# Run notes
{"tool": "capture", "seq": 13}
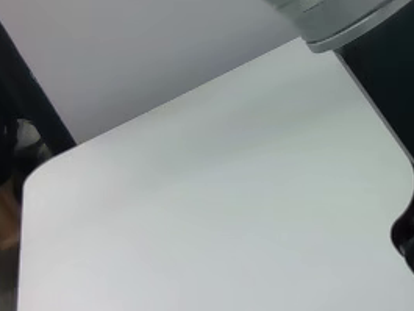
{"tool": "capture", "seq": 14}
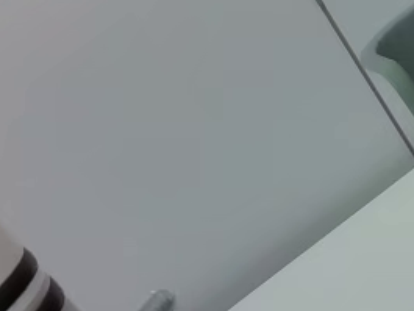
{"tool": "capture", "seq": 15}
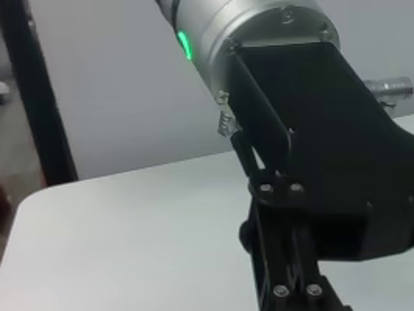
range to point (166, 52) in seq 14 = 30.3 in
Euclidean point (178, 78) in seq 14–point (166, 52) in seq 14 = 0.9 in
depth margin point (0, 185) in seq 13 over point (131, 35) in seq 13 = 62.2 in
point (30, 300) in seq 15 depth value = 24.3 in
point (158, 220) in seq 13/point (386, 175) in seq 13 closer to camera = Point (386, 175) in seq 13
